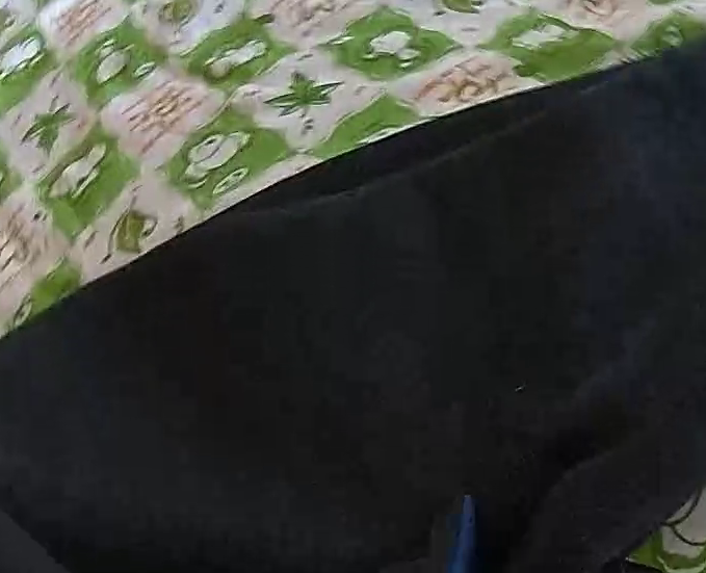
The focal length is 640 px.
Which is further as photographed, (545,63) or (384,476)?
(545,63)

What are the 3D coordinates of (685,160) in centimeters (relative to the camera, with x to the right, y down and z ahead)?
(10.0, -4.1, 17.5)

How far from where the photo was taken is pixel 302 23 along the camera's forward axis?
0.854 feet

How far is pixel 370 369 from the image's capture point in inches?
6.15

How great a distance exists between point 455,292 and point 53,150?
0.613 ft

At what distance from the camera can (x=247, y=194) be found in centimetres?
22.7

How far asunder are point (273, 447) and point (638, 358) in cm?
9.1

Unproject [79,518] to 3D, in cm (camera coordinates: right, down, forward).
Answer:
(-7.3, 5.6, 14.6)

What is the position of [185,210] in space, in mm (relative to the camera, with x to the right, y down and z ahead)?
(-63, -28, 231)

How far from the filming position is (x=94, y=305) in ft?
0.601

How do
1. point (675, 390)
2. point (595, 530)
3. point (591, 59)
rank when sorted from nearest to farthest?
1. point (595, 530)
2. point (675, 390)
3. point (591, 59)

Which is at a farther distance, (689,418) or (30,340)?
(30,340)

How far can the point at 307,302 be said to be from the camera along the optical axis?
0.169 metres

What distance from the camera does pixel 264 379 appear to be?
0.527ft

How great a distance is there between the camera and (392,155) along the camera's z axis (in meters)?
0.206

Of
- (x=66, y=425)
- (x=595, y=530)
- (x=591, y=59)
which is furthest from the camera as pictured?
(x=591, y=59)

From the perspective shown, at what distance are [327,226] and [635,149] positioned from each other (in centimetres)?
9.6

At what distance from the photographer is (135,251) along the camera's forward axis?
0.742 feet

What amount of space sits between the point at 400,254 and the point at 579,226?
0.162 ft

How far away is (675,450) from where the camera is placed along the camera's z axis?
0.409ft

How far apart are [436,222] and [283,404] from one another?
0.066 meters

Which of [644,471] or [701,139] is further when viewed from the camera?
[701,139]
